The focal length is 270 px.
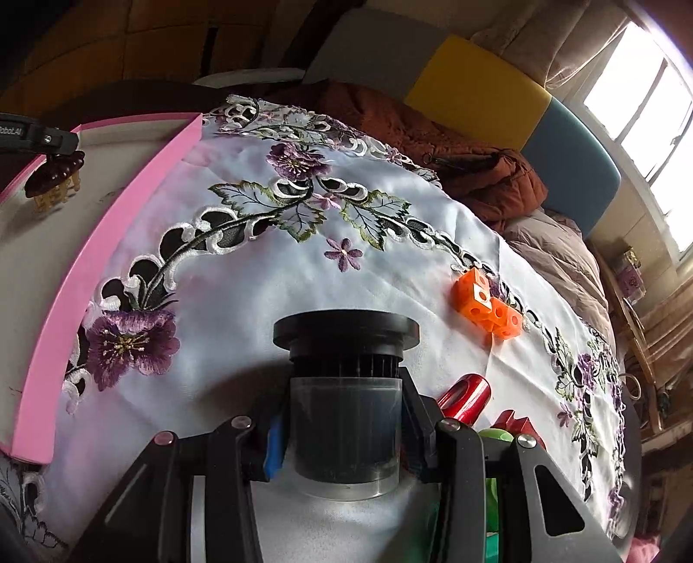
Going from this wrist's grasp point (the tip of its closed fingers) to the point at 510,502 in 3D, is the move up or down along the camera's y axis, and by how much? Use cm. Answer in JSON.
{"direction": "down", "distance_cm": 2.1}

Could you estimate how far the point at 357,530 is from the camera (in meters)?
0.090

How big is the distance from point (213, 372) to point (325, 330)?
0.205ft

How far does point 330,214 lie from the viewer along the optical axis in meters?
0.195

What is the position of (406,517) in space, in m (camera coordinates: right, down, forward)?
(0.031, 0.109, 0.100)

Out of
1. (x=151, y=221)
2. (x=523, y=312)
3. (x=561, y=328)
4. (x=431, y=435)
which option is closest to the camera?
(x=431, y=435)

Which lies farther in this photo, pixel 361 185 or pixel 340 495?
pixel 361 185

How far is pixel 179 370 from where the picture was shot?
0.335ft

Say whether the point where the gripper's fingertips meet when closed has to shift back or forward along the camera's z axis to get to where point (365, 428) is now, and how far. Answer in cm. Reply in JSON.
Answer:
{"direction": "back", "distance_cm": 5.1}

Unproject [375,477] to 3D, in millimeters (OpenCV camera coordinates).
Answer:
(10, 59, 76)

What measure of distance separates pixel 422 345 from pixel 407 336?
7.7 cm

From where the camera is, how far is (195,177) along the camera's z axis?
0.560ft

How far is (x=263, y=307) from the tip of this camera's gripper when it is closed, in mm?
56

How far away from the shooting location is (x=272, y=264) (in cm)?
15.1

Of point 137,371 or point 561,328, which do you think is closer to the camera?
point 137,371

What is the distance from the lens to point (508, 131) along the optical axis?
55.0 cm

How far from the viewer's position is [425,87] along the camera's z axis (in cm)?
57.6

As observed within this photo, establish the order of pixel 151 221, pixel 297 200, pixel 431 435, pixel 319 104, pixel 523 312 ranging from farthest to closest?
pixel 319 104 > pixel 523 312 > pixel 297 200 > pixel 151 221 > pixel 431 435

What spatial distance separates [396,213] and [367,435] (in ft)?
0.660

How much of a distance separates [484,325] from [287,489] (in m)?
0.178

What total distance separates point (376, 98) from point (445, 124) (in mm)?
232

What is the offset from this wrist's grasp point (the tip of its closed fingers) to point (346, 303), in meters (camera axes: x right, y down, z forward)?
(0.000, -0.036, 0.027)

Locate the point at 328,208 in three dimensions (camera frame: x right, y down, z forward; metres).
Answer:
(-0.013, -0.074, 0.200)

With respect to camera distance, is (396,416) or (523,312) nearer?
(396,416)

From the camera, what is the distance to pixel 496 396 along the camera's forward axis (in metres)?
0.163

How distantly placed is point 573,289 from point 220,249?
0.562 metres

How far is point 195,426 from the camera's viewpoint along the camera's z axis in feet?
0.302
